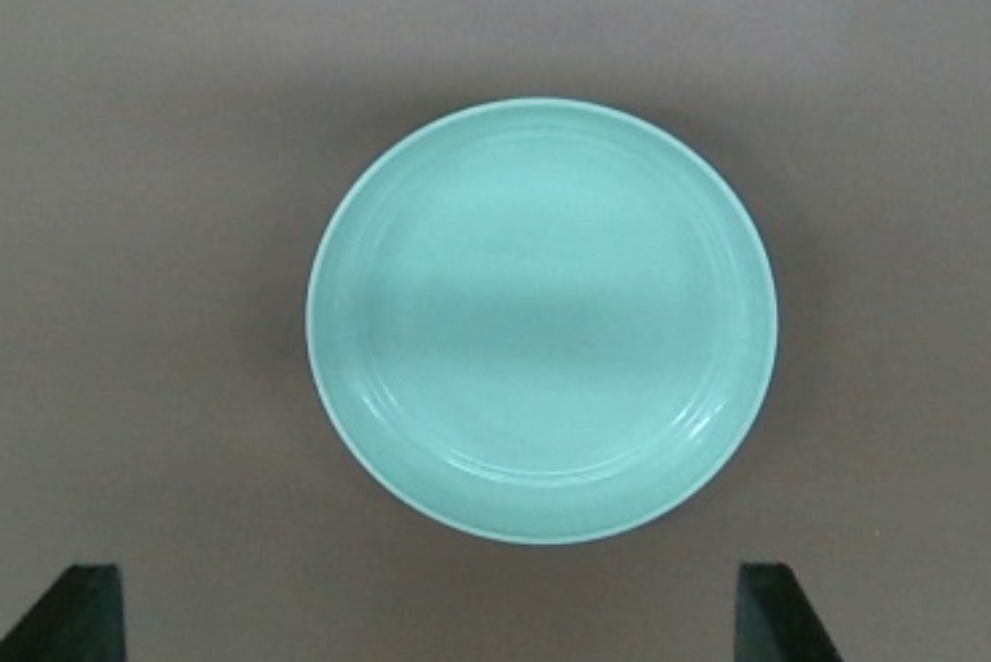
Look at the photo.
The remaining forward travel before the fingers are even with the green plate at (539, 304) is 0.29 m.
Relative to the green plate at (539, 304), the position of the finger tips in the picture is lower.
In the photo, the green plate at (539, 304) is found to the right of the gripper.
